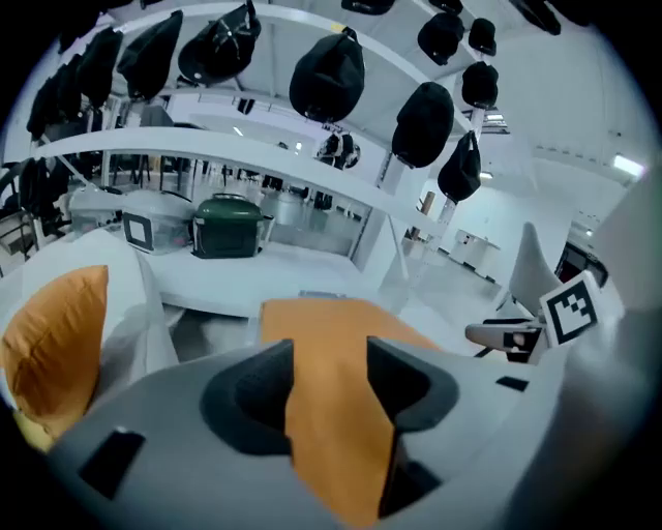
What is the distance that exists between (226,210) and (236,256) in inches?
8.11

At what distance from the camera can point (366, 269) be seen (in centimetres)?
105.6

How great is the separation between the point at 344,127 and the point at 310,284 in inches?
35.73

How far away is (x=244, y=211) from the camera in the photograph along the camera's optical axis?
23.24 inches

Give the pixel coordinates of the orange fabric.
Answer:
[331,415]

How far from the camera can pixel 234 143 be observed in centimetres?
25.0

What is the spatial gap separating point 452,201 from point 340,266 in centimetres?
66.9

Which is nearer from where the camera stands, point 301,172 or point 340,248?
point 301,172

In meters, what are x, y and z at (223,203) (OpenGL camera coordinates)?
(-0.439, 0.246, -0.544)

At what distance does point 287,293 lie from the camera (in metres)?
0.564

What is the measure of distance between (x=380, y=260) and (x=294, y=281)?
2.117ft

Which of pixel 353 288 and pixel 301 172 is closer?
pixel 301 172

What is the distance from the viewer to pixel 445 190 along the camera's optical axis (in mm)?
448

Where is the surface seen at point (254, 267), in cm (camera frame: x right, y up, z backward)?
(-33.1, -1.9, -64.0)

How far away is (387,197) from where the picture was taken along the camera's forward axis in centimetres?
40.3

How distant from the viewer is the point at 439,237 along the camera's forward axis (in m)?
0.527

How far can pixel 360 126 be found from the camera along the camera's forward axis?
2.349ft

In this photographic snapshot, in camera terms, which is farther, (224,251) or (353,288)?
(353,288)

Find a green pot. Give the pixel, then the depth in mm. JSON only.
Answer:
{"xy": [229, 227], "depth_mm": 562}
